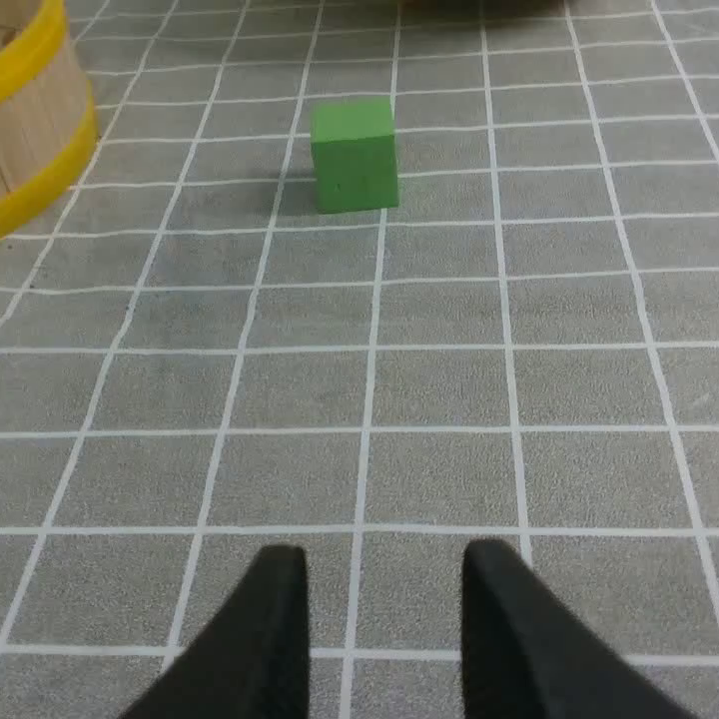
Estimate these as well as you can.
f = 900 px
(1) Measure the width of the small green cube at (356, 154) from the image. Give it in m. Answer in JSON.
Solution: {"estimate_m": 0.034}
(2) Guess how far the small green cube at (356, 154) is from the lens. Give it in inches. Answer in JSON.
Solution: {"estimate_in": 14.7}
